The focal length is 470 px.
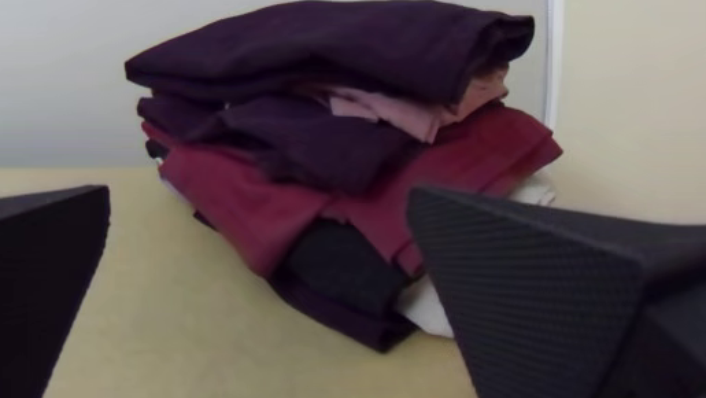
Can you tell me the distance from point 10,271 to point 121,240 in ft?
1.143

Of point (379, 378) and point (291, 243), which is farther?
point (291, 243)

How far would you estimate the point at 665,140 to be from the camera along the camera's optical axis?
20.56 inches

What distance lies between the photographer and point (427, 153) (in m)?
0.281

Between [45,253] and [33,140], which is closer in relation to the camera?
[45,253]

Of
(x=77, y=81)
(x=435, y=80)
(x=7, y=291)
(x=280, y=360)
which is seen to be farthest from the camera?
(x=77, y=81)

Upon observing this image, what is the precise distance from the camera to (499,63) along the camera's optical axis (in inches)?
11.76

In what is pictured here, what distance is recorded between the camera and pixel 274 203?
1.040 feet

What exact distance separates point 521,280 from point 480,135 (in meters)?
0.238

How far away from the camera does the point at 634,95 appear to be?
569 mm

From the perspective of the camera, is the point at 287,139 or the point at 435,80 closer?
the point at 435,80

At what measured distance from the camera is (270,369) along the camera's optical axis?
0.870 ft

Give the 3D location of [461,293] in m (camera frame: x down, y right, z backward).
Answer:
(0.019, 0.022, -0.092)

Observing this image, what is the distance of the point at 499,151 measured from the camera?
29.6 cm

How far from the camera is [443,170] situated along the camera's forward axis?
27.7cm

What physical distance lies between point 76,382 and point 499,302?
0.252 m

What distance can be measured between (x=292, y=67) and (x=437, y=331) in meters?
0.190

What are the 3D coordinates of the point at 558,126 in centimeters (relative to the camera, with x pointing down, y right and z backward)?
(-10.4, 36.1, -76.3)

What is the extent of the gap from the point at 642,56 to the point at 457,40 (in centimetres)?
45.6

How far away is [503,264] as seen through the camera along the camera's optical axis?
0.077 m

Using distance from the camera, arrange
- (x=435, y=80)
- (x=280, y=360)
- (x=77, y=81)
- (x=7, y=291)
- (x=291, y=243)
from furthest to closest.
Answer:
(x=77, y=81), (x=291, y=243), (x=280, y=360), (x=435, y=80), (x=7, y=291)

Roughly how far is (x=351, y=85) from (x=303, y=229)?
0.096 meters

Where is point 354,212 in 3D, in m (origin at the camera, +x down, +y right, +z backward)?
(0.008, 0.001, -0.277)
